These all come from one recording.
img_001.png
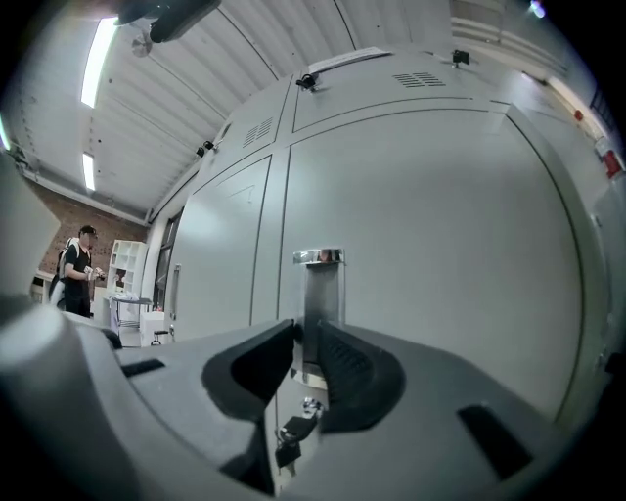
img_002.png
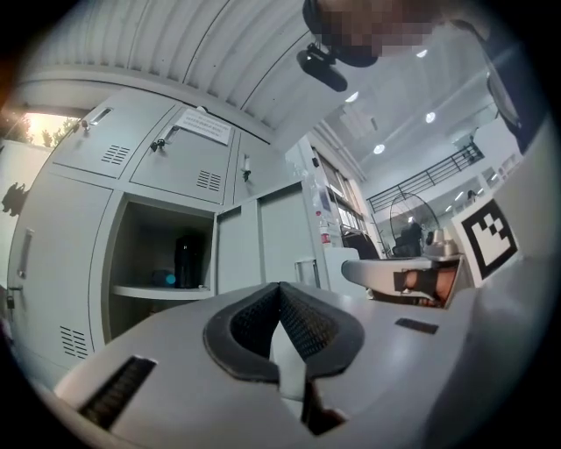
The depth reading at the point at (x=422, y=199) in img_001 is 9 cm.
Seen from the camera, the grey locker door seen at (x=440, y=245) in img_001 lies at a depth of 8 cm.
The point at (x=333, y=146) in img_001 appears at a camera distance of 14 cm.
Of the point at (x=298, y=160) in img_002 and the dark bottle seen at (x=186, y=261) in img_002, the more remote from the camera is the point at (x=298, y=160) in img_002.
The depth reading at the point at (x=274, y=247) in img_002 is 24 cm.
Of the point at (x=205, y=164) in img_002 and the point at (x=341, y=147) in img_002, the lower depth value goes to the point at (x=205, y=164) in img_002.
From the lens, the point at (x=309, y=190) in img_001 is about 14 cm away.
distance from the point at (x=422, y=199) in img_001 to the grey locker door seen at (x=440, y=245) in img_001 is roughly 4 cm
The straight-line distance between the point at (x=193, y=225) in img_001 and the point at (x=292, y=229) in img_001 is 24 cm.
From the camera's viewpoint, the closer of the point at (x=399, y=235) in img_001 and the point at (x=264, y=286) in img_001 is the point at (x=399, y=235) in img_001.
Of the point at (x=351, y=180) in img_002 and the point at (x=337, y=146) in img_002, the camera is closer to the point at (x=337, y=146) in img_002.
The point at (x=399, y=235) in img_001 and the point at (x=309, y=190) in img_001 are 9 cm apart.
